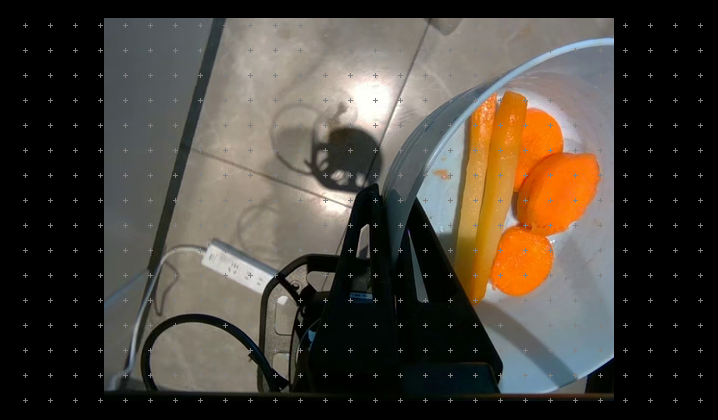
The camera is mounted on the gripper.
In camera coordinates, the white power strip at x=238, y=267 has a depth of 760 millimetres.
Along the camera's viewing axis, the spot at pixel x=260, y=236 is 777 millimetres out.
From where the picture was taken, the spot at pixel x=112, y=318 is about 597 millimetres away.
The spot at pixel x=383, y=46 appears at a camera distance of 691 millimetres.
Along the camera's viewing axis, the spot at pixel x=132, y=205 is 535 millimetres out.
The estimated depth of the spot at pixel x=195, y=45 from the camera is 550 millimetres.
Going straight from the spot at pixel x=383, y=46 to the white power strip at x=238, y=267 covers 555 millimetres.
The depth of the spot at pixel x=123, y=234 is 542 millimetres.
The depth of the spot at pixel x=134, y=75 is 426 millimetres.
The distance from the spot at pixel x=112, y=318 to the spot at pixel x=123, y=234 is 173 millimetres.
